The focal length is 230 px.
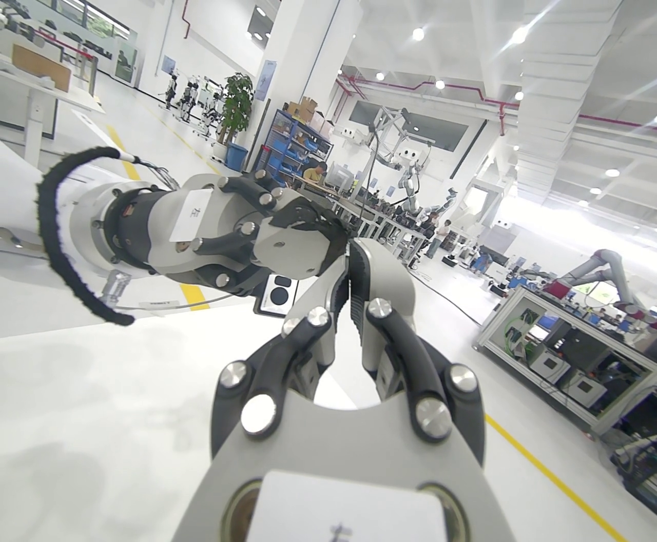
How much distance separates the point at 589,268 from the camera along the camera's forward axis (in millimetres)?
2589

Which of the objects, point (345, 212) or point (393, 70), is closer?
point (345, 212)

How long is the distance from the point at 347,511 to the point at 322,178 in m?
4.47

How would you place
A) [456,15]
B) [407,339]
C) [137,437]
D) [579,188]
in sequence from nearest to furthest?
[407,339] → [137,437] → [456,15] → [579,188]

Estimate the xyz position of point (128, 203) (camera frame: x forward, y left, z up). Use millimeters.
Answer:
(152, 147, 33)

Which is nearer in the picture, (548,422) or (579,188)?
(548,422)

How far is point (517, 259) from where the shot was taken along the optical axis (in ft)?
19.68

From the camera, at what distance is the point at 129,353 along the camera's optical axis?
0.35 m

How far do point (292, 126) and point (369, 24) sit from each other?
10.383ft

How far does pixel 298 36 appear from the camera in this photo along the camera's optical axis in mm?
4267

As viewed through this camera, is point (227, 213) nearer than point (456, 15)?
Yes

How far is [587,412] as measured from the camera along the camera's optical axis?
7.366 feet

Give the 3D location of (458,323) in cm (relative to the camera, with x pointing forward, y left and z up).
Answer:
(332.4, -160.5, -102.3)

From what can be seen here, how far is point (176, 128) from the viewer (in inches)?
213.20

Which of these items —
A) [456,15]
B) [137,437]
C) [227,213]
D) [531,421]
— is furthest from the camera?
[456,15]

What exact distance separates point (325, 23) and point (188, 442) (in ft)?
20.45

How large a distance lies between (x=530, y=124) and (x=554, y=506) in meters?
5.79

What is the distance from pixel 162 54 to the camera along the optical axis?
18.777 ft

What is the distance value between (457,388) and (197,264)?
0.463 ft

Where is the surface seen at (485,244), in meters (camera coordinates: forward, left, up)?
(6.529, -3.934, 0.258)

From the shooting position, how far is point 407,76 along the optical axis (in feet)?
20.25

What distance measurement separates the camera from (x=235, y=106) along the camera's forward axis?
15.629 ft

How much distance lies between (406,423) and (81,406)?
16.65 inches
